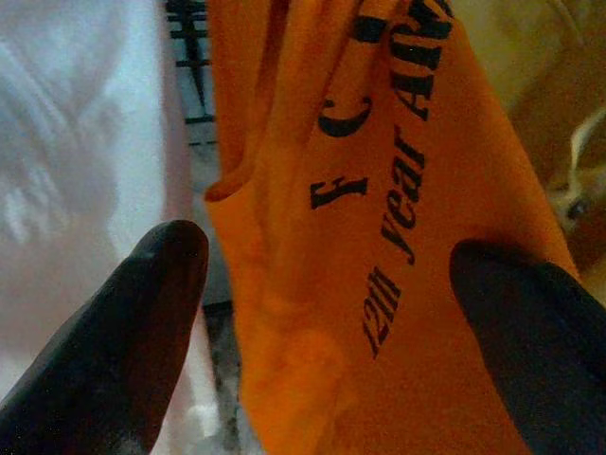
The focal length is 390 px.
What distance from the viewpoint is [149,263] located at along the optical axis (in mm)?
73

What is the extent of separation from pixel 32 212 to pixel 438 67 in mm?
178

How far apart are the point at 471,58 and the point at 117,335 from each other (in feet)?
0.302

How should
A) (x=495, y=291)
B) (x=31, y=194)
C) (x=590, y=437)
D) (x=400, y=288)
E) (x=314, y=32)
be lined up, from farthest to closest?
(x=31, y=194), (x=400, y=288), (x=314, y=32), (x=495, y=291), (x=590, y=437)

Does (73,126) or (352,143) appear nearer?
(352,143)

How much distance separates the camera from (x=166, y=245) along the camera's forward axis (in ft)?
0.262

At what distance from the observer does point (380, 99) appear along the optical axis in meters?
0.112

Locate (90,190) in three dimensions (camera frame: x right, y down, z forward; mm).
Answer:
(-106, -19, 190)

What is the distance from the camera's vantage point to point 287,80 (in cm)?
11.9

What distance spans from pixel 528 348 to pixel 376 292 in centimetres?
7.8

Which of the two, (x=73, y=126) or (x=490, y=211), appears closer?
(x=490, y=211)

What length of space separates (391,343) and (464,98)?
3.59 inches

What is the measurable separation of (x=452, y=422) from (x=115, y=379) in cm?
9.2

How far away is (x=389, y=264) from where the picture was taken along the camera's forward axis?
136 millimetres

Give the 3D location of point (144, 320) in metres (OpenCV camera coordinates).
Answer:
(-0.026, 0.015, 0.064)

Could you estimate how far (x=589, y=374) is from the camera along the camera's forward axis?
5.9cm

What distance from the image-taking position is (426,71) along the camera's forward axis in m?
0.096

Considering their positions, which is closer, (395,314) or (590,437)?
(590,437)

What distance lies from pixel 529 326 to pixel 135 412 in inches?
2.88

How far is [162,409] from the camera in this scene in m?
0.074

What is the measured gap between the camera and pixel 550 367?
0.220 ft

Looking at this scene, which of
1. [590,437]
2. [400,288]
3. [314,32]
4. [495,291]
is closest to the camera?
[590,437]

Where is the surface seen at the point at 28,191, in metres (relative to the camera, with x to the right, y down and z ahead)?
(-0.122, -0.016, 0.169)
